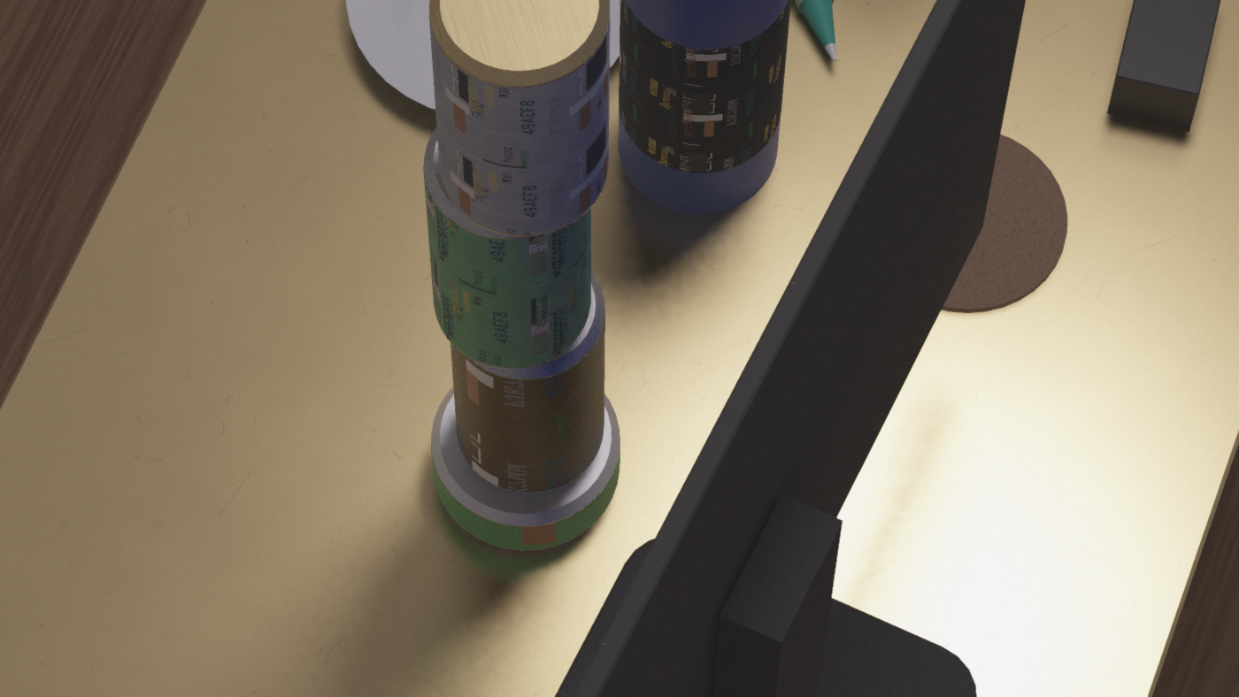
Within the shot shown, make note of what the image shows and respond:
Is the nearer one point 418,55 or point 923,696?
point 923,696

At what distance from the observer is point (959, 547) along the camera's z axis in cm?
175.9

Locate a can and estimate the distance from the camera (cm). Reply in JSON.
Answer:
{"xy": [521, 109], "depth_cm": 142.1}

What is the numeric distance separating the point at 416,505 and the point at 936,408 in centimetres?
24.3

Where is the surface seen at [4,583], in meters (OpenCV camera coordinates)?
(-0.276, 0.105, 1.748)

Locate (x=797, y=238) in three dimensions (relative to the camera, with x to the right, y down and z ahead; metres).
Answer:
(0.084, -0.052, 1.830)

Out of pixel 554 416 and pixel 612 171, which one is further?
pixel 612 171

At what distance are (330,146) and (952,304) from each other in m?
0.304

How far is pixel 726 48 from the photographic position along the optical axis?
5.585ft

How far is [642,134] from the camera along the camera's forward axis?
1791mm

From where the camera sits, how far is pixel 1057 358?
1803 millimetres

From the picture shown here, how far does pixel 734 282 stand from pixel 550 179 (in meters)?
0.359

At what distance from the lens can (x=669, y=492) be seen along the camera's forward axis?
1770 millimetres

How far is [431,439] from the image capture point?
1.747m

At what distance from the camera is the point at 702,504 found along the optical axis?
1.308m

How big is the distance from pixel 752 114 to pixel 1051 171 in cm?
16.7

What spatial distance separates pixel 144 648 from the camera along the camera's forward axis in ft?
5.689
